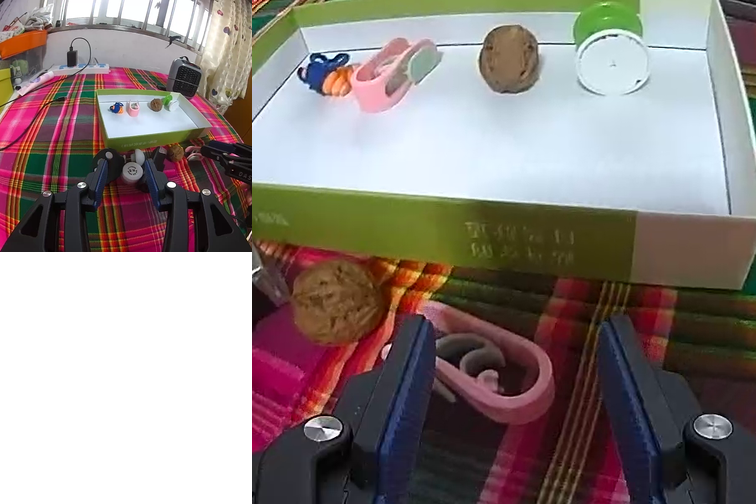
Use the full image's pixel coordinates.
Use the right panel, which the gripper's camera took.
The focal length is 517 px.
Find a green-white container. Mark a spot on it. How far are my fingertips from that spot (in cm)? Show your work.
Where the fingertips would meet: at (515, 342), depth ~ 12.9 cm
Green-white container: at (612, 49), depth ~ 20.9 cm
Ahead = object depth - fingertip depth = 20.9 - 12.9 = 8.0 cm
Right of the fingertips ~ 4.2 cm
Down from the fingertips ~ -10.0 cm
Total distance = sqrt(ahead**2 + right**2 + down**2) = sqrt(8.0**2 + 4.2**2 + (-10.0)**2) = 13.5 cm
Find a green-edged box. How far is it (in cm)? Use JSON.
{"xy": [430, 225], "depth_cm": 15.8}
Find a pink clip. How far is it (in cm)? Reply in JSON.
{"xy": [494, 376], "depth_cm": 13.4}
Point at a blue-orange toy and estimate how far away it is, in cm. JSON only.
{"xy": [326, 74], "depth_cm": 25.0}
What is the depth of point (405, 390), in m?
0.091
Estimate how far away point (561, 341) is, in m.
0.152
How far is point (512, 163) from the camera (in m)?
0.207
